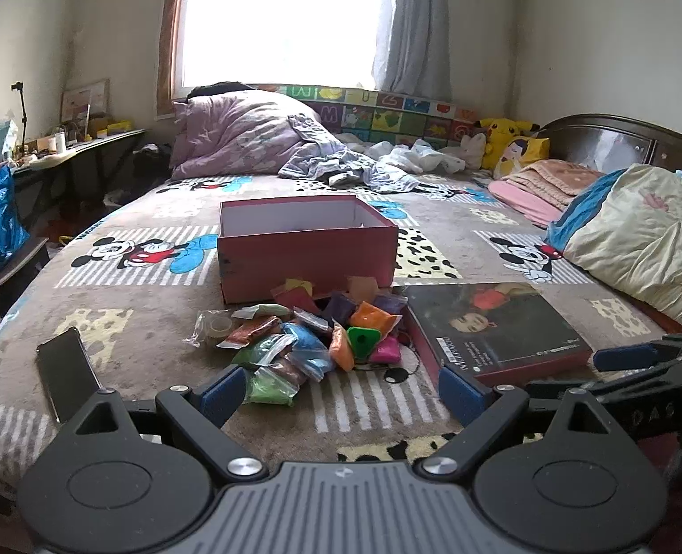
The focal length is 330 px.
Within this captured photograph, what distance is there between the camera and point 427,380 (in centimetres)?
38.4

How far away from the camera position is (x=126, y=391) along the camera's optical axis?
12.31 inches

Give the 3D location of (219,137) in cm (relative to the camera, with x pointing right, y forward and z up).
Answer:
(-52.6, 129.1, 61.1)

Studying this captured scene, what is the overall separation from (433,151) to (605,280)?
1.12 m

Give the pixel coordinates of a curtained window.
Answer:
(279, 37)

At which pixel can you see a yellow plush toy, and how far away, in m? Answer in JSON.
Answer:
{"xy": [506, 130], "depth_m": 1.731}

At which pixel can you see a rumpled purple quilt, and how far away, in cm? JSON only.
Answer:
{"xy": [244, 130], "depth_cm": 129.5}

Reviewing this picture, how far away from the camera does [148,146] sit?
147.3 centimetres

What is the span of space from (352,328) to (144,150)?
166.6 centimetres

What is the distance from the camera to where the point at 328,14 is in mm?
1521

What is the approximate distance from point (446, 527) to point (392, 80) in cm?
204.5

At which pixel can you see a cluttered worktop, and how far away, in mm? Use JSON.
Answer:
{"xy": [74, 148], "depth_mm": 1008}

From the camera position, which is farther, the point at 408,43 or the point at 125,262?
the point at 408,43

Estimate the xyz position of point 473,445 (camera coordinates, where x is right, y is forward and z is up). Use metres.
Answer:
(0.030, 0.063, -0.037)

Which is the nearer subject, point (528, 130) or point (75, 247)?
point (75, 247)

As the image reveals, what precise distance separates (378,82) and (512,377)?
1.82 meters

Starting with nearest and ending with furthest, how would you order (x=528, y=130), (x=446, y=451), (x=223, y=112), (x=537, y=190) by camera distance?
(x=446, y=451) < (x=537, y=190) < (x=223, y=112) < (x=528, y=130)

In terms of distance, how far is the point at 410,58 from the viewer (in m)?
1.60

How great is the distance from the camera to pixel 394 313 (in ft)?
1.48

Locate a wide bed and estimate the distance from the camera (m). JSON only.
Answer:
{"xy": [137, 304], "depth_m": 0.461}

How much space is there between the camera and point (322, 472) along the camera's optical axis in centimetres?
5.5

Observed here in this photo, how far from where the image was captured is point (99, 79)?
139.3cm
